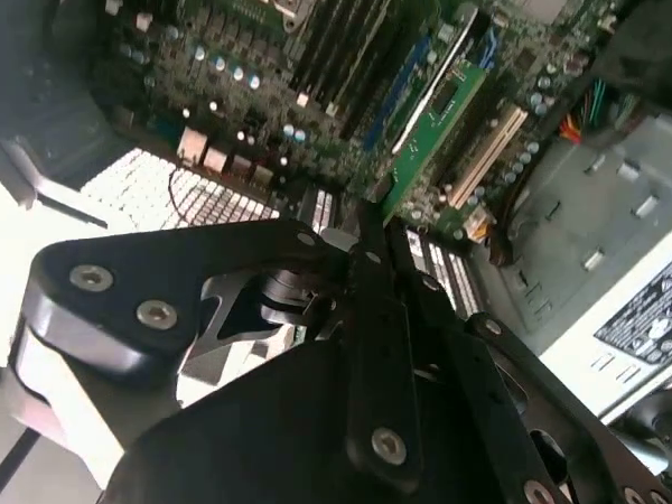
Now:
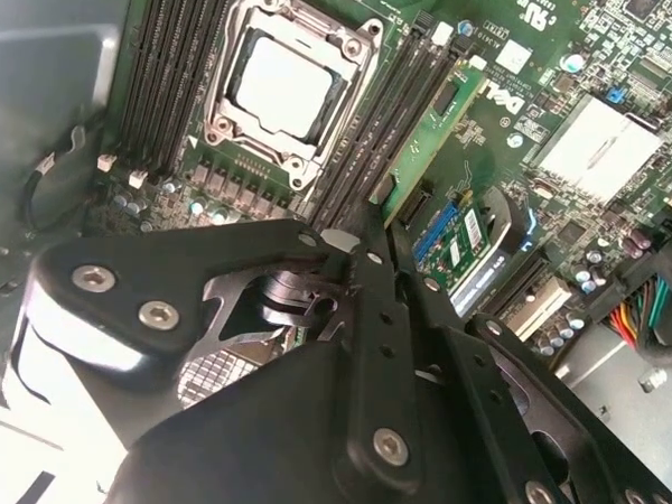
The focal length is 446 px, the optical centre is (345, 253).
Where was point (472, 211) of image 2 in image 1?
[443, 26]
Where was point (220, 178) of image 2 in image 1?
[220, 21]
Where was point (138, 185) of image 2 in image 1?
[145, 27]
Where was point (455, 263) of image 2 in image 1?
[433, 61]
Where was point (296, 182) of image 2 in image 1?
[289, 23]
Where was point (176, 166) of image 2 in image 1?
[178, 13]
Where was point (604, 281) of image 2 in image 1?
[553, 101]
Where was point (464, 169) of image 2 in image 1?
[434, 1]
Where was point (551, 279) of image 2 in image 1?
[510, 102]
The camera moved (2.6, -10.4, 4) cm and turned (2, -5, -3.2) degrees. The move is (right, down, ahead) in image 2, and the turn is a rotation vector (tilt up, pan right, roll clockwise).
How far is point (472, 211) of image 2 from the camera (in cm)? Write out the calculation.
Same point in image 1: (443, 26)
Lens distortion: small
With the camera's turn undone = (443, 26) rotated by (-2, 5, 3.2) degrees = (495, 47)
Parallax in y = 47 - 211 = -164 px
Pixels from centre = 47 - 253 = -206 px
Depth = (focal length * move down - pixels from centre * move ahead) / parallax = (446 * (-10.4) - (-206) * 4) / (-164) = (-4638.4 - (-824)) / (-164) = -3814.4 / (-164) = 23.3 cm
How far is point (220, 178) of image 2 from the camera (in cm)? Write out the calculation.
Same point in image 1: (220, 21)
Lens distortion: small
With the camera's turn undone = (220, 21) rotated by (-2, 5, 3.2) degrees = (275, 39)
Parallax in y = 39 - 178 = -139 px
Pixels from centre = 39 - 253 = -214 px
Depth = (focal length * move down - pixels from centre * move ahead) / parallax = (446 * (-10.4) - (-214) * 4) / (-139) = (-4638.4 - (-856)) / (-139) = -3782.4 / (-139) = 27.2 cm
